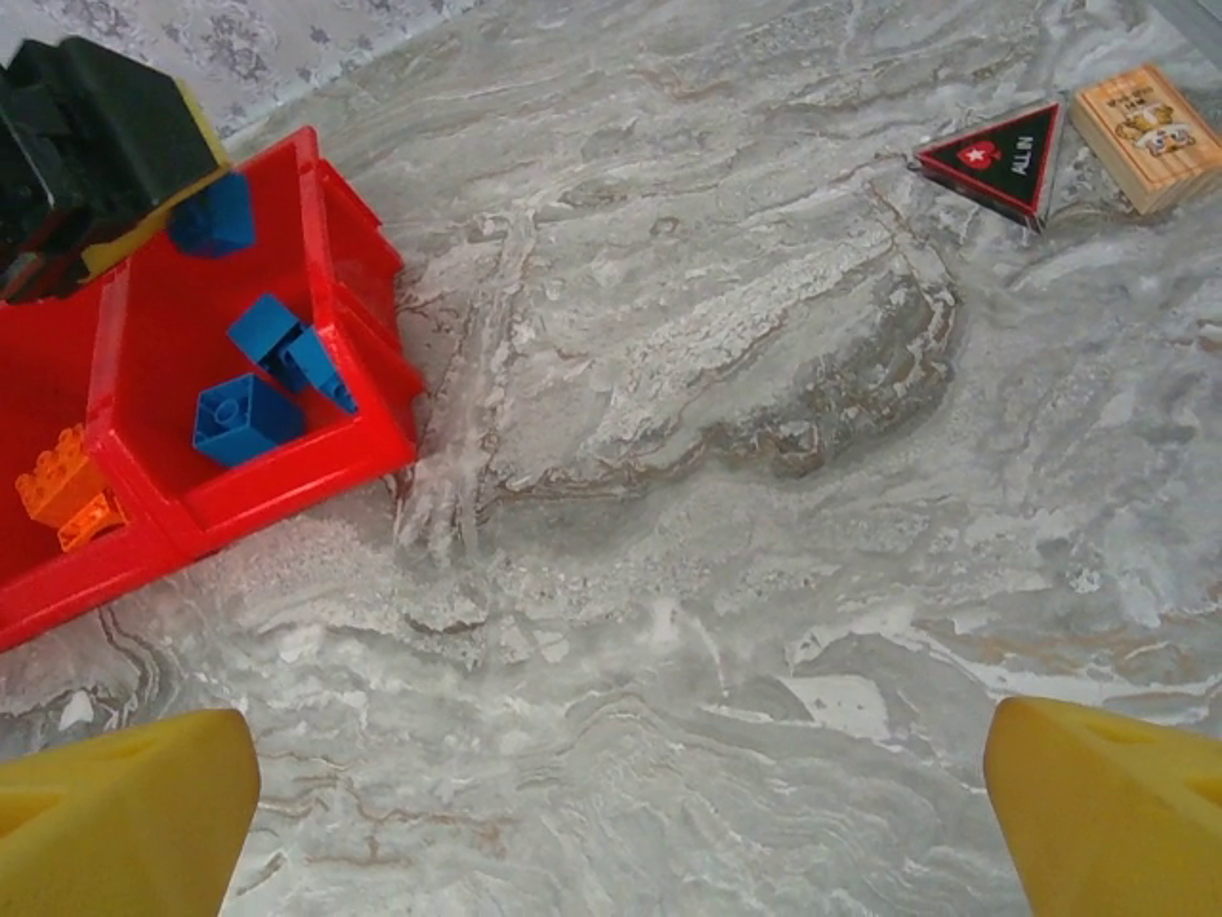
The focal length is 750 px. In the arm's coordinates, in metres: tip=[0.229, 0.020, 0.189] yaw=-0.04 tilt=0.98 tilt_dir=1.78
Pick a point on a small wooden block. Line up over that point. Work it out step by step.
Small wooden block: pixel (1159, 151)
Where the gripper would land: (810, 809)
Gap right in the picture ≈ 0.163 m
Gap up in the picture ≈ 0.220 m
Picture right, in the arm's axes = (cos(yaw), sin(yaw)) = (cos(-0.04), sin(-0.04)) = (0.999, -0.040)
Picture up, in the arm's axes = (-sin(yaw), cos(yaw)) = (0.040, 0.999)
Move = gap right × picture right + gap up × picture up = 0.163 × (0.999, -0.040) + 0.220 × (0.040, 0.999) = (0.172, 0.213) m
Target = tip + move = (0.229, 0.020) + (0.172, 0.213) = (0.401, 0.233) m
Length of the move = √(0.172² + 0.213²) = 0.274 m
Already lined up (within 0.02 m)? 0.274 ≥ 0.02, so no
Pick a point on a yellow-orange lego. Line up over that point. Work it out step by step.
Yellow-orange lego: pixel (65, 478)
Where the gripper would land: (810, 809)
Gap right in the picture ≈ -0.352 m
Gap up in the picture ≈ 0.164 m
Picture right, in the arm's axes = (cos(yaw), sin(yaw)) = (cos(-0.04), sin(-0.04)) = (0.999, -0.040)
Picture up, in the arm's axes = (-sin(yaw), cos(yaw)) = (0.040, 0.999)
Move = gap right × picture right + gap up × picture up = -0.352 × (0.999, -0.040) + 0.164 × (0.040, 0.999) = (-0.345, 0.178) m
Target = tip + move = (0.229, 0.020) + (-0.345, 0.178) = (-0.116, 0.198) m
Length of the move = √((-0.345)² + 0.178²) = 0.388 m
Already lined up (within 0.02 m)? 0.388 ≥ 0.02, so no
